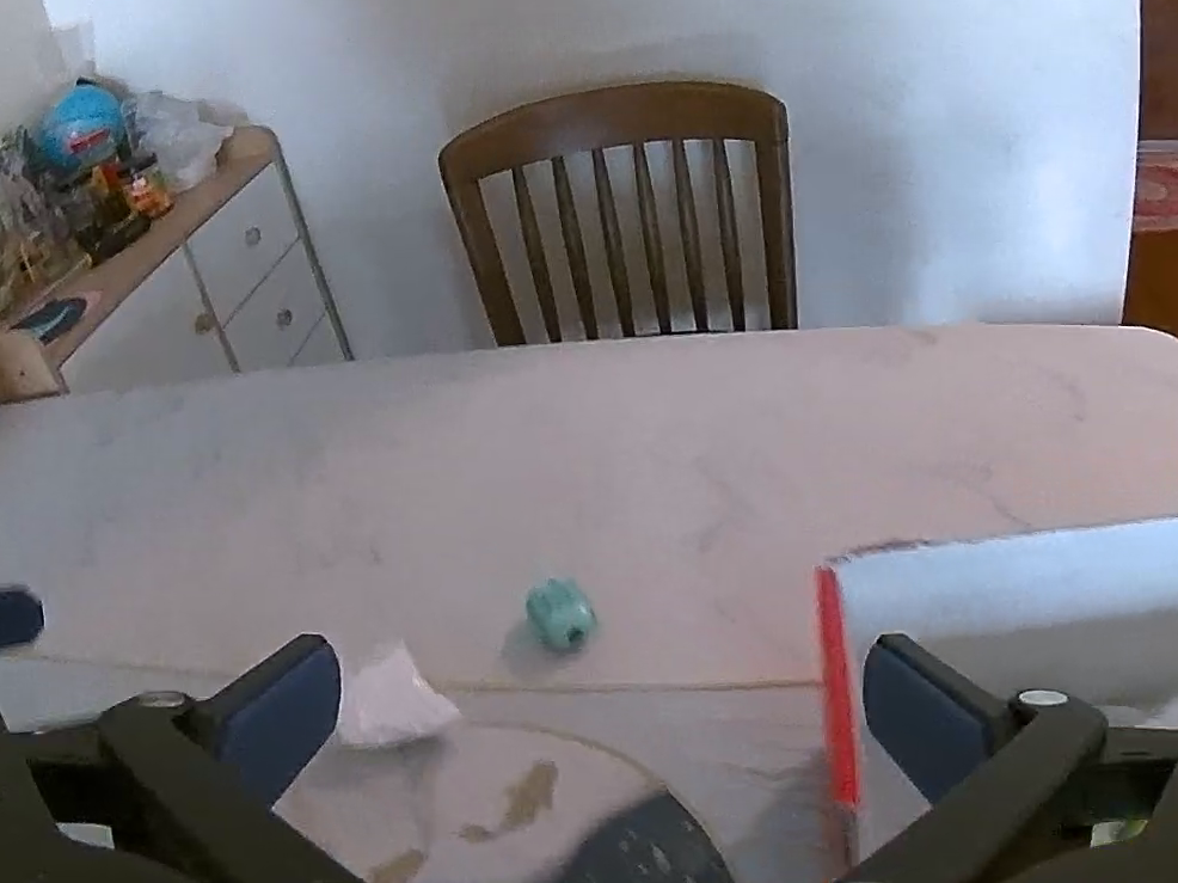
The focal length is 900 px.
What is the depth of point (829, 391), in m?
0.54
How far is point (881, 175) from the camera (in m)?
1.20
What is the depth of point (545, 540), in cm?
48.5
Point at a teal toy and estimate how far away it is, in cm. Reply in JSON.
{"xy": [562, 614], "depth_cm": 41.3}
